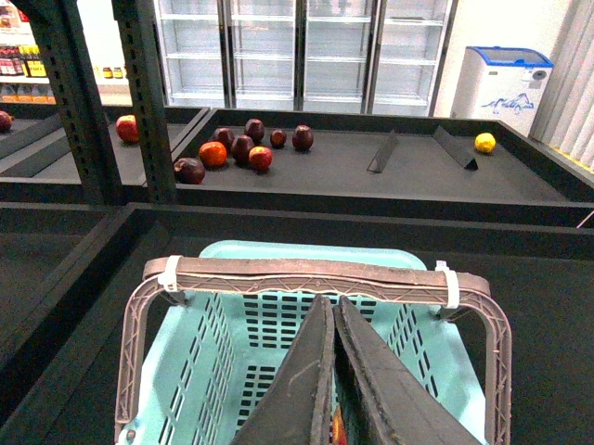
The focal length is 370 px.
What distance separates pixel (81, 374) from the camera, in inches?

The depth is 21.1 inches.

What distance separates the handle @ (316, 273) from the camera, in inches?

The depth is 11.0 inches.

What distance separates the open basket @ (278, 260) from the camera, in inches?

The depth is 11.2 inches.

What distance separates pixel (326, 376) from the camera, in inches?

The depth is 2.7 inches.

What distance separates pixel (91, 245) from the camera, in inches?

The depth is 27.7 inches.

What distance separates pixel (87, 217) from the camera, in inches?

The depth is 33.1 inches.

